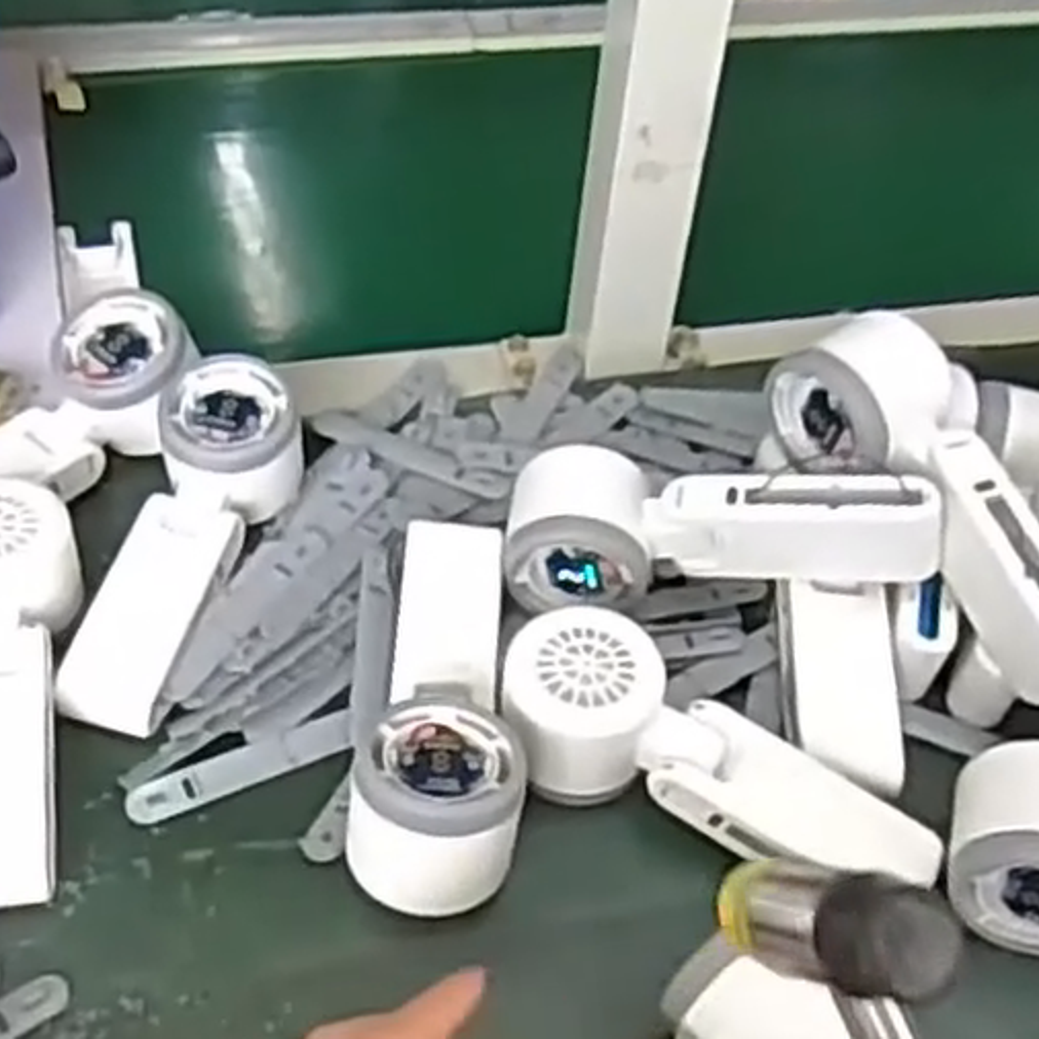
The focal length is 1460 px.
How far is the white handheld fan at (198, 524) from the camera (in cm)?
59.7
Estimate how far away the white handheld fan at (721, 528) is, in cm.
57.9
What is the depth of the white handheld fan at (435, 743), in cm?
54.2
